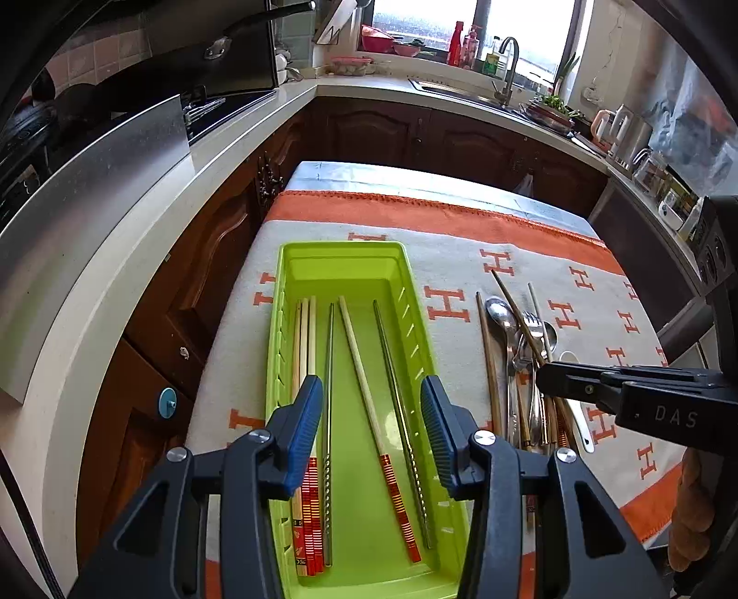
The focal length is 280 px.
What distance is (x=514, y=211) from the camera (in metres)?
0.447

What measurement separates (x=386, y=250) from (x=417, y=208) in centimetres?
16.1

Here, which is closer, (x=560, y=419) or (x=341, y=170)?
(x=560, y=419)

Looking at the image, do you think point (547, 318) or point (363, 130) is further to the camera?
point (363, 130)

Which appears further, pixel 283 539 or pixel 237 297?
pixel 237 297

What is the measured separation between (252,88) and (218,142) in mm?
481

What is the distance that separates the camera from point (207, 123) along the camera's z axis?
13.64 inches

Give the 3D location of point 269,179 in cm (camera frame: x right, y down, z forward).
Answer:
(-19.5, -26.4, 49.7)

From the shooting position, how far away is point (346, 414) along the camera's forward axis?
0.209 metres

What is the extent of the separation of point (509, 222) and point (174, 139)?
0.499 meters

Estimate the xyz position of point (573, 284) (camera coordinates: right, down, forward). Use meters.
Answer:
(0.308, -0.042, 0.341)

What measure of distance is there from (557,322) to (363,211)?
0.292 m

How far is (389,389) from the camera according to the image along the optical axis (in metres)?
0.225

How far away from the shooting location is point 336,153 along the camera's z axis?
800 millimetres

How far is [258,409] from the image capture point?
204 millimetres

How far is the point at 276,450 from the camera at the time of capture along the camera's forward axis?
7.4 centimetres

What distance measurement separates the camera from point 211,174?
0.856 feet

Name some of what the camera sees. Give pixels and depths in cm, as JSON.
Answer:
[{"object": "bamboo chopsticks", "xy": [364, 382], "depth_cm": 22.1}, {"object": "green tray", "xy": [401, 258], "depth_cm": 26.4}]
